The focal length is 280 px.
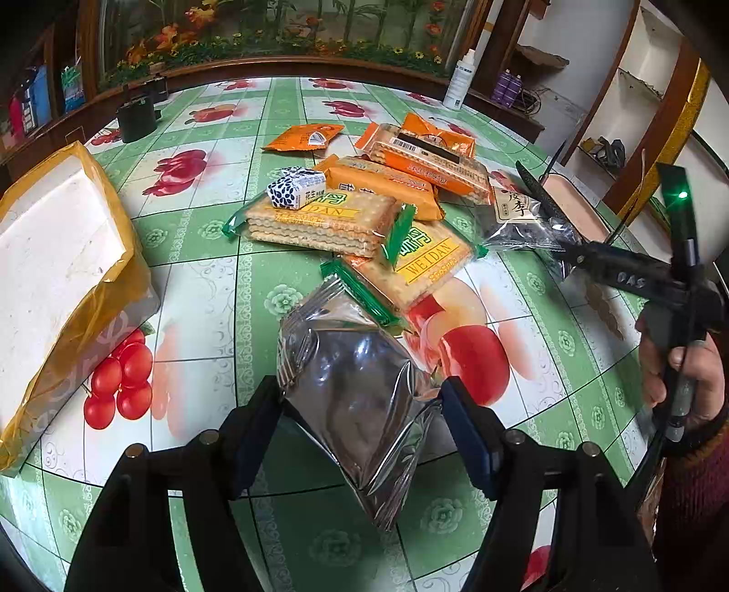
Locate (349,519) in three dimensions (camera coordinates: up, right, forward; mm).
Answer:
(-93, -5, 96)

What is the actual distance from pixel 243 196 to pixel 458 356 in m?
0.193

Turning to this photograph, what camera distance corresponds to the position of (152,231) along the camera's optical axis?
16.1cm

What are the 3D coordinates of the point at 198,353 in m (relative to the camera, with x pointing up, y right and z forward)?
(-0.024, -0.083, 0.124)

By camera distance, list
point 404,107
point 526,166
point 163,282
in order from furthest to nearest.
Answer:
point 404,107 → point 526,166 → point 163,282

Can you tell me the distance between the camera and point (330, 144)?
270mm

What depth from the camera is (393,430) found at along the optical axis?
0.327 feet

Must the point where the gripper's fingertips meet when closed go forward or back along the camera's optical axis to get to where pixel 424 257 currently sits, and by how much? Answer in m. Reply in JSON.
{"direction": "forward", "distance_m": 0.033}

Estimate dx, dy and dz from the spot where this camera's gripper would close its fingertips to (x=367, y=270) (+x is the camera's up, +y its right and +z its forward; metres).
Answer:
(0.054, 0.003, 0.017)

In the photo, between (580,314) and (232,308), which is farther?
(580,314)

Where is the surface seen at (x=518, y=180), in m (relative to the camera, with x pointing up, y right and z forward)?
(0.189, 0.234, 0.342)

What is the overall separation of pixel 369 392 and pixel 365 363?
0.040 ft

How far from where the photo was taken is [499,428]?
7.8 cm

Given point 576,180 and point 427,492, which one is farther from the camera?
point 576,180

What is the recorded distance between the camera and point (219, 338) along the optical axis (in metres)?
0.131

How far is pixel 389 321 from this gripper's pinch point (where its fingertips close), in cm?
3.3

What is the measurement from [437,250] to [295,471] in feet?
0.484

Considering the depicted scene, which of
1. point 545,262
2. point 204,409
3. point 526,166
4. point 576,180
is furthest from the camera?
point 526,166

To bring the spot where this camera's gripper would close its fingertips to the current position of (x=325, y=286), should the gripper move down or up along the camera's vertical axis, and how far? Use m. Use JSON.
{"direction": "up", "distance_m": 0.044}

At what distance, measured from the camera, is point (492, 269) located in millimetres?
205

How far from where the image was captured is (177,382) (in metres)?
0.113

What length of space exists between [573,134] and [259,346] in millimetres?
1529

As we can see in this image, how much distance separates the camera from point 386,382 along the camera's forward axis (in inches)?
4.24

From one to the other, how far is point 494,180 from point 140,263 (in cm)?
37.7

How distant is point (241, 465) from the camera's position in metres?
0.067

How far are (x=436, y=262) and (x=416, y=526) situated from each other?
0.476 feet

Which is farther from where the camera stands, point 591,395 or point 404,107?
point 404,107
